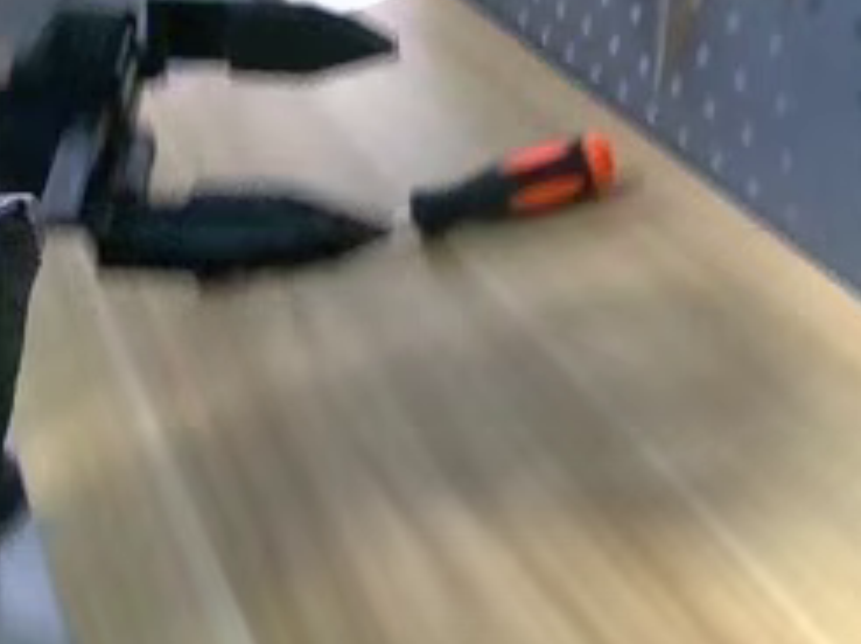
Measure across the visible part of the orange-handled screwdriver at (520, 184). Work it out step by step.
Real size ~ 8.6 cm
Endpoints: (411, 216), (613, 158)
Apparent size = sqrt((613 - 411)**2 + (216 - 158)**2) = 210 px
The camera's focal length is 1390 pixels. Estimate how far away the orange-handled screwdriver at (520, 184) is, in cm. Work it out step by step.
Distance from the camera = focal length * real size / apparent size = 1390 * 8.6 / 210 = 56.9 cm
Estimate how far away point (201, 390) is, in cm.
53.4
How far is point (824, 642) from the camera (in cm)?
37.1
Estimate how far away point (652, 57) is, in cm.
56.2
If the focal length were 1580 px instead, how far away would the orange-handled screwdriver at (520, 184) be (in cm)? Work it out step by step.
Distance from the camera = focal length * real size / apparent size = 1580 * 8.6 / 210 = 64.7 cm
